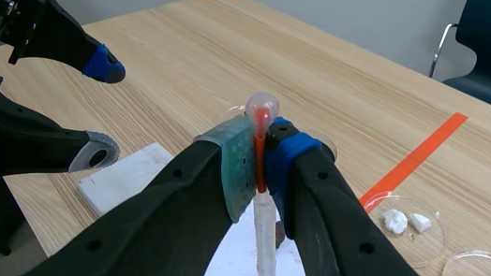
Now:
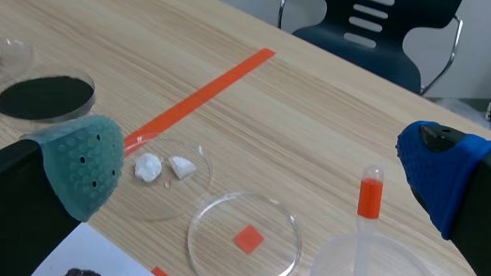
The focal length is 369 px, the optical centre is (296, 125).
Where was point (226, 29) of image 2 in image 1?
[418, 94]
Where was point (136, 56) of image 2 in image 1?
[353, 120]
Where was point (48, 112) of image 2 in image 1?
hidden
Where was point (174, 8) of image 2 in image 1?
[370, 75]
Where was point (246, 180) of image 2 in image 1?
[476, 239]
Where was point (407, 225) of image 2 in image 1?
out of view
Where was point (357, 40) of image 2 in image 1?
out of view
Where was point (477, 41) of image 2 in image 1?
out of view
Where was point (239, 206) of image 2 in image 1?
[476, 263]
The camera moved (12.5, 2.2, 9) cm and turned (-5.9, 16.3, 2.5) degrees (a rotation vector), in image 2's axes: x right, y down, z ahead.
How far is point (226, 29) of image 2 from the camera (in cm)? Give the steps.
In image 1: (418, 94)
Lens distortion: small
Without the rotation = (418, 94) rotated by (5.9, -16.3, -2.5) degrees = (308, 55)
Disparity in x = 308 − 226 = 82 px
Pixels from centre = 308 − 296 = 12 px
Depth = (focal length × move right − pixels from centre × move ahead) ÷ disparity = (369 × 12.5 − 12 × 9) ÷ 82 = (4612.5 − 108) ÷ 82 = 4504.5 ÷ 82 = 54.9 cm
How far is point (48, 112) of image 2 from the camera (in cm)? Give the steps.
In image 1: hidden, so can't triangulate
Depth ≈ 35.1 cm
